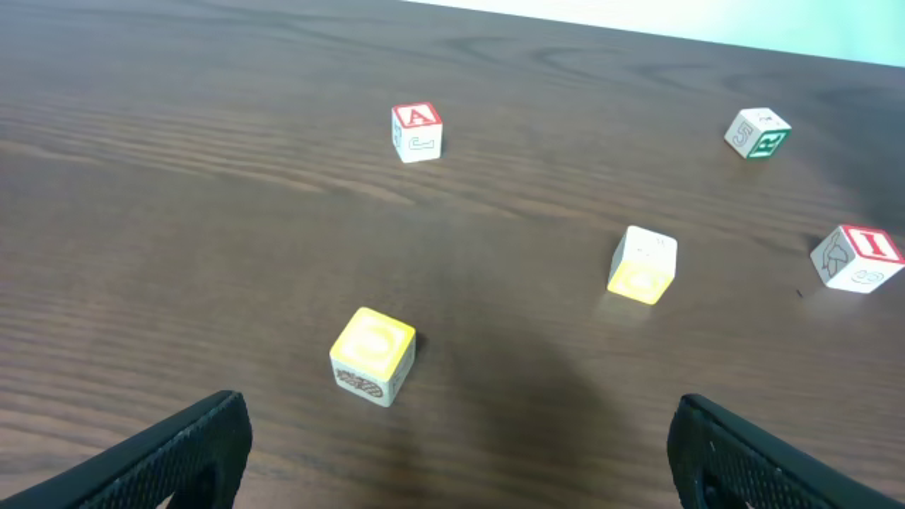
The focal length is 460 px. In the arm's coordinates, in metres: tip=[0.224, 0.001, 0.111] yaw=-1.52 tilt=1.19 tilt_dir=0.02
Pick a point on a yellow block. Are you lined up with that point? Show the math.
Yellow block: pixel (372, 344)
Spot straight below the gripper: below the image
Offset right in the image ≈ -0.029 m
Offset up in the image ≈ 0.070 m
Image right, in the arm's axes = (cos(yaw), sin(yaw)) = (cos(-1.52), sin(-1.52)) = (0.051, -0.999)
Image up, in the arm's axes = (-sin(yaw), cos(yaw)) = (0.999, 0.051)
Move = offset right · image right + offset up · image up = -0.029 · (0.051, -0.999) + 0.070 · (0.999, 0.051) = (0.068, 0.033) m
Goal = tip + move = (0.224, 0.001) + (0.068, 0.033) = (0.292, 0.034) m
Length of the move = √(0.068² + 0.033²) = 0.076 m
Lined up (within 0.02 m)? 0.076 ≥ 0.02, so no
